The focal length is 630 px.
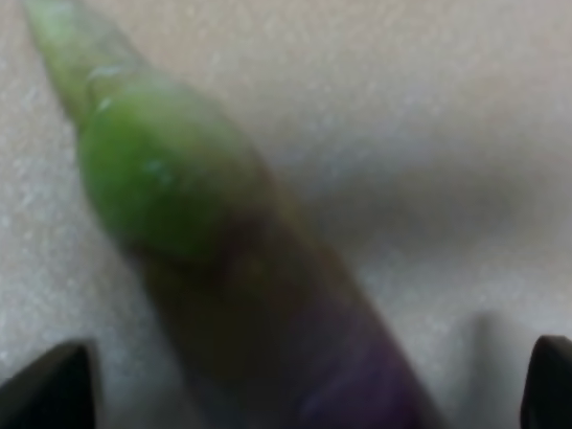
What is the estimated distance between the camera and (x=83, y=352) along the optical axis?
119 millimetres

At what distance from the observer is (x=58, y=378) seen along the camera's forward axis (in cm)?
10.7

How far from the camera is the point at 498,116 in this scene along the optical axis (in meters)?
0.14

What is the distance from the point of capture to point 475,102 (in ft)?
0.46

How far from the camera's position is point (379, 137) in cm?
13.6

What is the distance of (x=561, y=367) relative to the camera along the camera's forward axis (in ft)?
0.35

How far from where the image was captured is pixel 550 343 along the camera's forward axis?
0.11 meters

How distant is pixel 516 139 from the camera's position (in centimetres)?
14.2

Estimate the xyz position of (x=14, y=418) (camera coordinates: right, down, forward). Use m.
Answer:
(-0.040, 0.030, 0.093)

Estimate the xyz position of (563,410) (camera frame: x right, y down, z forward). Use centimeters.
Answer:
(4.7, 3.3, 10.7)

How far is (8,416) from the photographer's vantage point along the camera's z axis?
3.66 inches
